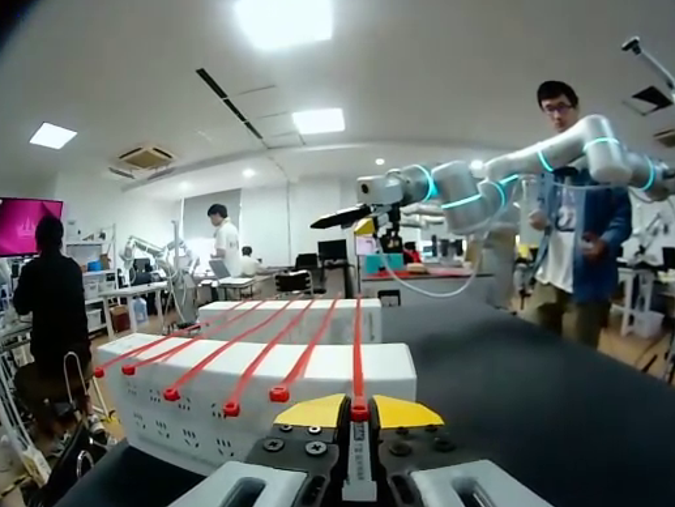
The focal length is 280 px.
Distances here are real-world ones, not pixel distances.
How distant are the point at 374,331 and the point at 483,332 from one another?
32.1 centimetres

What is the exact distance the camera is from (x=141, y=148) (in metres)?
2.893

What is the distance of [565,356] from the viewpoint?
0.321 m

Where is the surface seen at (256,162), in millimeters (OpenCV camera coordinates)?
(-1327, -1484, 4208)

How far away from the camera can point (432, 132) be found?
3.465 m

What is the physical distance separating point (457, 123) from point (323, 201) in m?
3.027

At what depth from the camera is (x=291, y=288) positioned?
2390mm

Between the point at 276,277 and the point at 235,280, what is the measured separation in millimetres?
472

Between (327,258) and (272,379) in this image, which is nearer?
(272,379)

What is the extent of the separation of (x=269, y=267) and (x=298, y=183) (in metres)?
1.764

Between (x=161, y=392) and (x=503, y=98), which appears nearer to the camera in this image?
(x=161, y=392)

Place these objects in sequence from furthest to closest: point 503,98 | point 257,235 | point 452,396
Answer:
point 257,235 → point 503,98 → point 452,396

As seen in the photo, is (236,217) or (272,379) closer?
(272,379)

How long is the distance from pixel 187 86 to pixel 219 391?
285.4 centimetres

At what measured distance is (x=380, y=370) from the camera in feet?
0.490

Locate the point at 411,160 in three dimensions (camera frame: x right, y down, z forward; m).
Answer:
(1.206, -1.577, 4.316)

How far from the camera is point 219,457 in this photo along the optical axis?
0.510 feet

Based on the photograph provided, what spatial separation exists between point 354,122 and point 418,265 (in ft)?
7.235

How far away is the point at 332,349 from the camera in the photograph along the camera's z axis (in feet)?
0.639

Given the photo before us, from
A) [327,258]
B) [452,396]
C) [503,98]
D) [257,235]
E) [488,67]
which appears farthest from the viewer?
[257,235]

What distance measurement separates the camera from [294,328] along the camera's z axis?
36.9cm

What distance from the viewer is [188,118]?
257.5cm

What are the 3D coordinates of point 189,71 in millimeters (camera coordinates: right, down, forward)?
(-1323, -1617, 1777)
